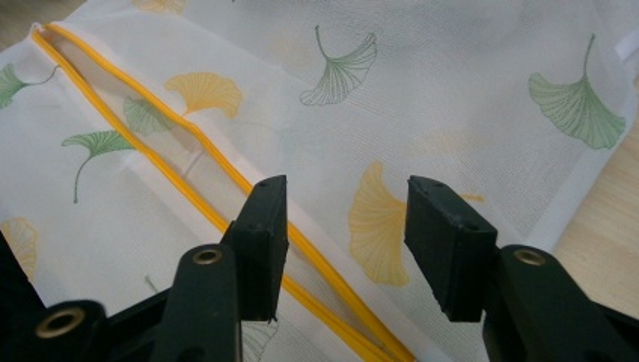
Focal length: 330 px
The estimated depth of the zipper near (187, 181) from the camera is 8 inches.
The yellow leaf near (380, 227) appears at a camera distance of 7 inches.
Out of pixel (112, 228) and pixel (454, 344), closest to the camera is pixel (454, 344).
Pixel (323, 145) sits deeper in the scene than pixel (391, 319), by 2 inches.
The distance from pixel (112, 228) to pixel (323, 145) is 5 inches.
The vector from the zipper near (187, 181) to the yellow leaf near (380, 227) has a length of 4 inches.
